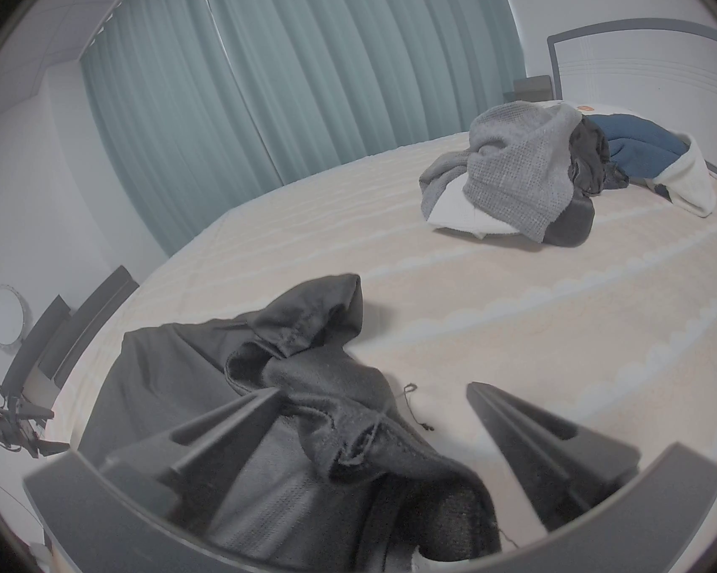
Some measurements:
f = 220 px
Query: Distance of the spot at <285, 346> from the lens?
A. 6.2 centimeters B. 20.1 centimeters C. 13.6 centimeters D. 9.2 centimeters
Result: C
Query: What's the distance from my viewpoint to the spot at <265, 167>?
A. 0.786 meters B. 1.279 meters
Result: B
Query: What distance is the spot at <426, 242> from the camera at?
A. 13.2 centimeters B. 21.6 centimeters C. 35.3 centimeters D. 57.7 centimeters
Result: B
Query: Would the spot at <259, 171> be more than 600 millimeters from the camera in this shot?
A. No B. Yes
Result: B
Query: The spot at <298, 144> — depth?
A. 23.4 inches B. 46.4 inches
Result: B
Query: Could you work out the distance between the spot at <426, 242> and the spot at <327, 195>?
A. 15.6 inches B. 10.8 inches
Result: A
